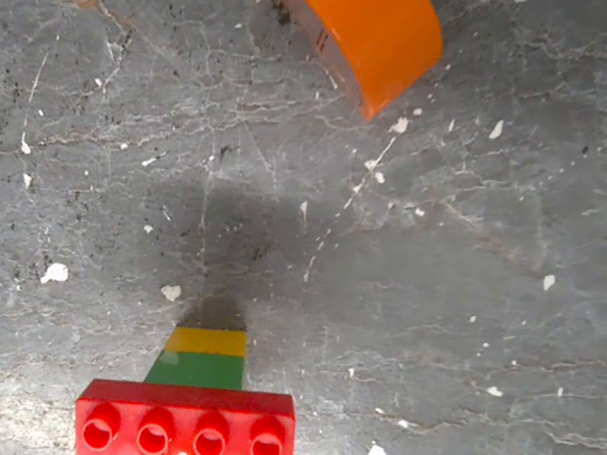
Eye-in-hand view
**Question:** how far the surface at (x=209, y=380) from the surface at (x=139, y=90)
Use mm.
**Answer:** Roughly 119 millimetres.

**Question:** What's the distance from my viewpoint to the surface at (x=139, y=90)? Use mm.
**Answer:** It's roughly 255 millimetres from the lens.

**Question:** how far past the surface at (x=209, y=380) is the surface at (x=506, y=406), depth-wise
Use mm.
**Answer:** My estimate is 73 millimetres.

**Question:** Need depth of the surface at (x=264, y=149) from the camera. Use mm.
**Answer:** 260 millimetres from the camera.

**Question:** Quick check: how far is the surface at (x=191, y=350) from the surface at (x=264, y=149)? Use mm.
**Answer:** Approximately 84 millimetres.

**Question:** Tell me the distance from the camera to the surface at (x=191, y=350). Use mm.
**Answer:** It's 229 millimetres away.

